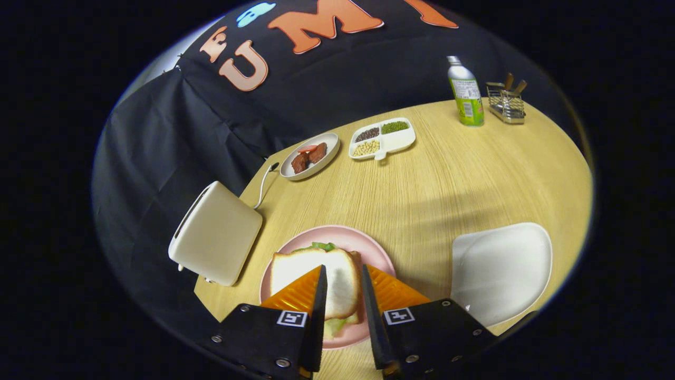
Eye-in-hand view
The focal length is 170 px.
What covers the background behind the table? Black cloth
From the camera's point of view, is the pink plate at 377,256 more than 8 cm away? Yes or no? Yes.
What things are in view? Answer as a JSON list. ["sandwich", "pink plate", "toaster", "oval dish with reddish-brown food", "divided white dish", "green and white bottle", "metal wire holder", "empty white plate", "table", "letter decorations", "black cloth", "gripper"]
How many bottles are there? One bottle
